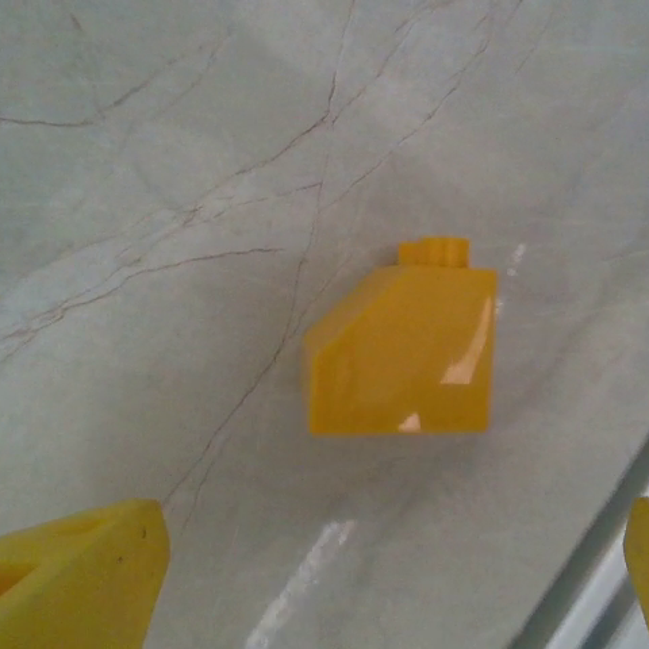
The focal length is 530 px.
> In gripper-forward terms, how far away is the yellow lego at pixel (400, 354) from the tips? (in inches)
Around 0.4 inches.
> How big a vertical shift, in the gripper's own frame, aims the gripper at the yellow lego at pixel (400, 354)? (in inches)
Up by 1.2 inches.
